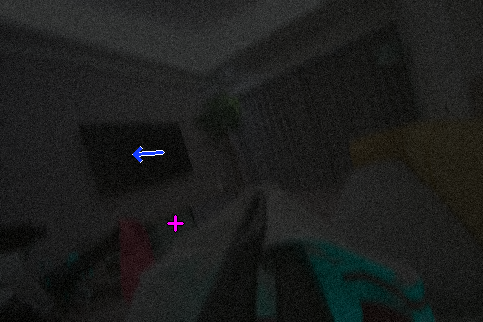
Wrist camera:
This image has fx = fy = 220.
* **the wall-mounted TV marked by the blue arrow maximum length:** 1.19 m
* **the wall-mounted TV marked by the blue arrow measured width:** 0.74 m
